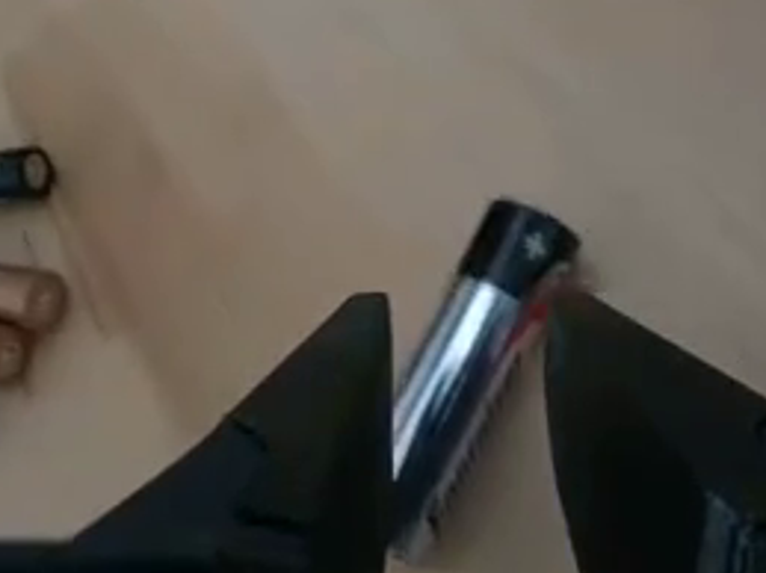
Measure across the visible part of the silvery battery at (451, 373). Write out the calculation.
True size ≈ 1.2 cm
Edge pixels: (413, 354), (497, 398)
Apparent size = √((497 − 413)² + (398 − 354)²) = 95 px
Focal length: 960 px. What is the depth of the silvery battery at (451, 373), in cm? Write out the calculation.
Depth = focal length × true size ÷ apparent size = 960 × 1.2 ÷ 95 = 12.1 cm
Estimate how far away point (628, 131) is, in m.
0.143
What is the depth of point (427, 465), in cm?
12.3
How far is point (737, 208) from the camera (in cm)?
13.2
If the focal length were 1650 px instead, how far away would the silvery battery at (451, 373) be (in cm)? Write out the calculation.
Depth = focal length × true size ÷ apparent size = 1650 × 1.2 ÷ 95 = 20.8 cm
